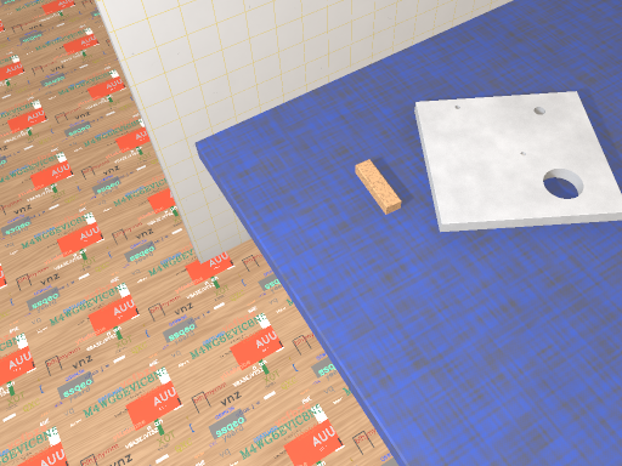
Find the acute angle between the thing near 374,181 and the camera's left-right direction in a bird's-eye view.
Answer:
63 deg.
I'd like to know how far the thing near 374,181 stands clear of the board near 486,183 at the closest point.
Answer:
36 millimetres.
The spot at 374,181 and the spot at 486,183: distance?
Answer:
115 millimetres.
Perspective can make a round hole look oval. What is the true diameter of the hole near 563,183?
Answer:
40 millimetres.
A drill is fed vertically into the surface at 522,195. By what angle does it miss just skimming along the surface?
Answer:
90 deg.
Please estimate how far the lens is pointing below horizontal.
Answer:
57 deg.
